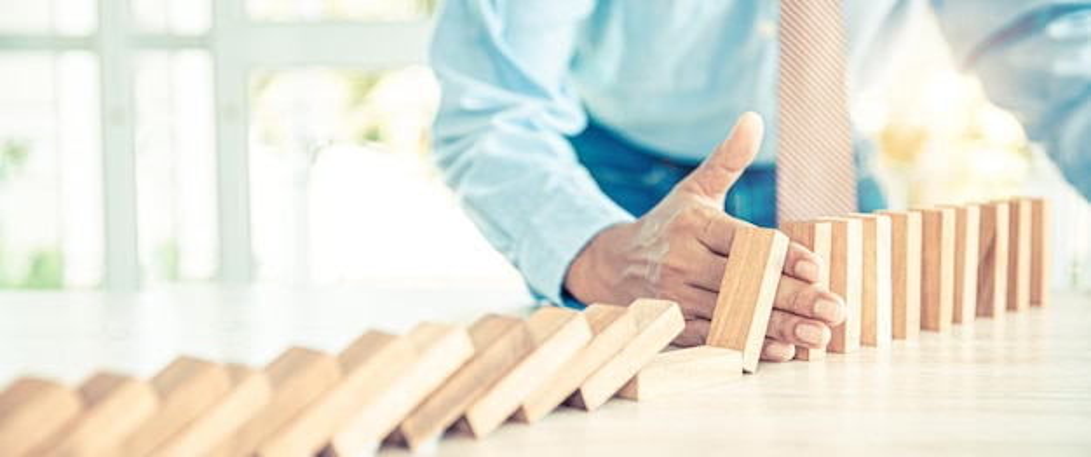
Q1. Depth reading at the fallen wooden block @ [467, 379]?
A1. 78.2 centimetres

Q2. So how far is the wooden block @ [748, 293] from the surface at [589, 248]?
A2. 23.5 centimetres

Q3. Depth to the surface at [650, 349], please.
A3. 85.0 centimetres

Q4. In this photo, does the wooden block @ [748, 293] lie less than 40 centimetres from the point the shot was taken from? (yes/no)
A4. No

